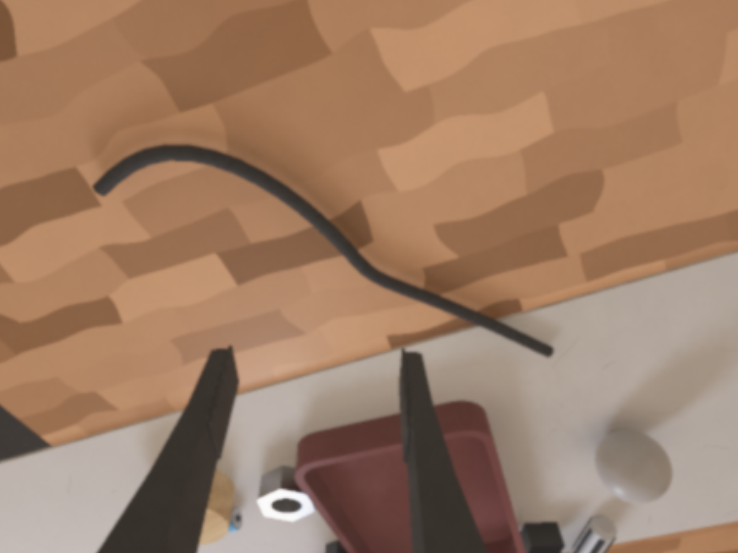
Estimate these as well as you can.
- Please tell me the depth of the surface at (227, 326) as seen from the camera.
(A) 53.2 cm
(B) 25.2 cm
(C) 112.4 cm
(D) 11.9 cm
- (B) 25.2 cm
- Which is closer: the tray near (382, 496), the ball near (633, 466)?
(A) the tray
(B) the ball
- (B) the ball
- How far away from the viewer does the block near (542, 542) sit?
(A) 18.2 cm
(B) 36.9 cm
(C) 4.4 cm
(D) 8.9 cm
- (B) 36.9 cm
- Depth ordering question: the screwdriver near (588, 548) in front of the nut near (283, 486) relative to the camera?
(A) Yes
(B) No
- (B) No
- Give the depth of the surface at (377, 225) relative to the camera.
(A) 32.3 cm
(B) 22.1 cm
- (B) 22.1 cm
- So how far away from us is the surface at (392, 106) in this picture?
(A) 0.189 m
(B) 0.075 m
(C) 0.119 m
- (A) 0.189 m
